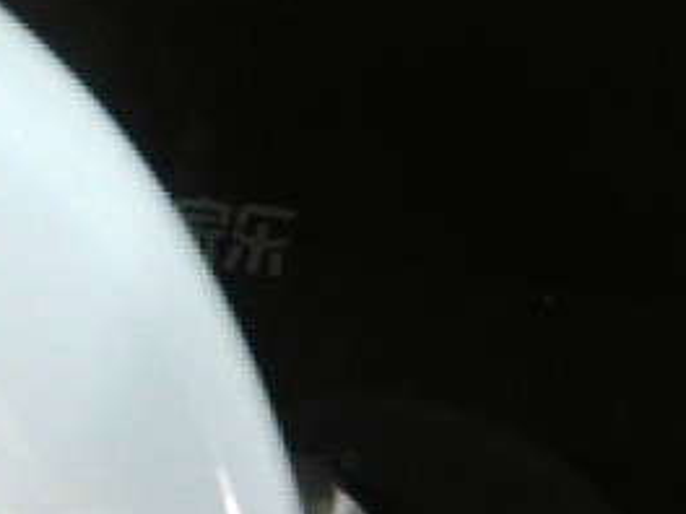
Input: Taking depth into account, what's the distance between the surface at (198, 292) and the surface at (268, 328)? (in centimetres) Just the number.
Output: 13.0
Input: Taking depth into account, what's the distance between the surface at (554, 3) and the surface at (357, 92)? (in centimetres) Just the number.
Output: 4.2
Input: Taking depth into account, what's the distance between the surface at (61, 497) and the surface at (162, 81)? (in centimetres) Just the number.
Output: 16.0
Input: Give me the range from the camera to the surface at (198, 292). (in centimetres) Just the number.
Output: 12.7
